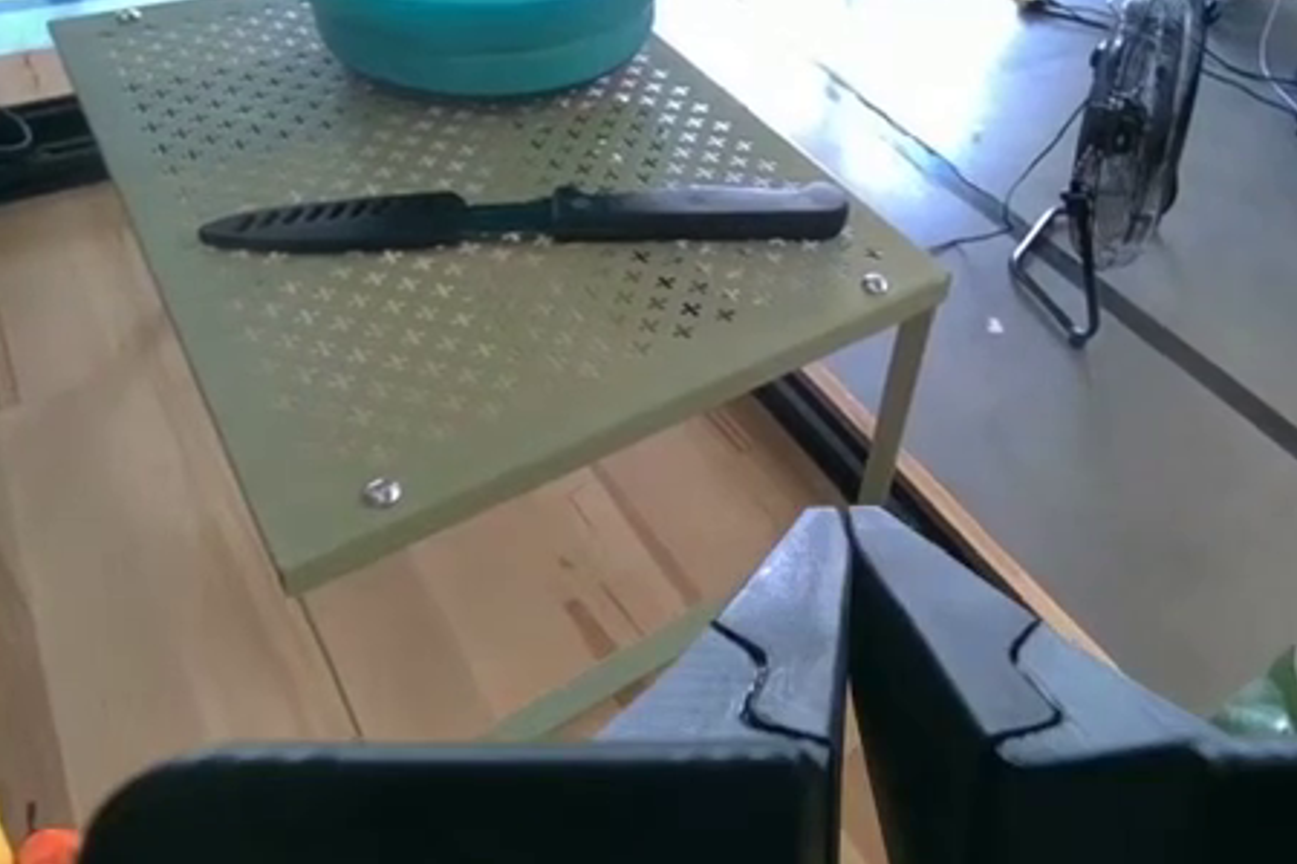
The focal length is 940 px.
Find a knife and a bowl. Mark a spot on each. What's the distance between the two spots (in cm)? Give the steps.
Knife: pixel (694, 215), depth ≈ 32.9 cm
Bowl: pixel (469, 15), depth ≈ 32.6 cm
Difference across the image ≈ 10.6 cm
Depth difference = 32.9 - 32.6 = 0.3 cm
Straight-line distance = sqrt(difference across the image^2 + depth difference^2) = sqrt(10.6^2 + 0.3^2) = 10.6 cm
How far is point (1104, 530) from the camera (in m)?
1.542
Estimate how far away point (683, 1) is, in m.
2.796
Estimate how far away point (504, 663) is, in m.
0.372
